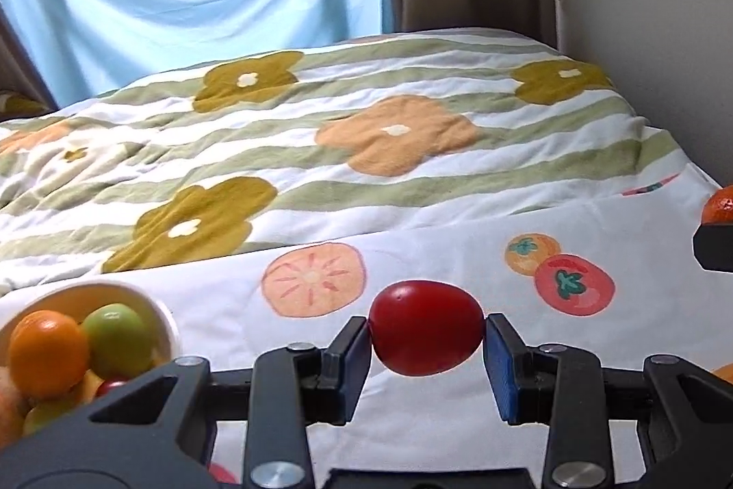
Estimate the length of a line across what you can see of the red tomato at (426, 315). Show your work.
Actual size ≈ 2.8 cm
Edge pixels: (426, 280), (426, 375)
Size in the image = 375 - 280 = 95 px
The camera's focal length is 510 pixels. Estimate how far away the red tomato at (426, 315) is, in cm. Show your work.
Distance = focal length · actual size / size in the image = 510 · 2.8 / 95 = 15.0 cm
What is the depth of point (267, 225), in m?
0.706
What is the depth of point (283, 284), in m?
0.380
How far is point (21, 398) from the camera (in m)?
0.224
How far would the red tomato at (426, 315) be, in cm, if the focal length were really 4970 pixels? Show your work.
Distance = focal length · actual size / size in the image = 4970 · 2.8 / 95 = 146.5 cm
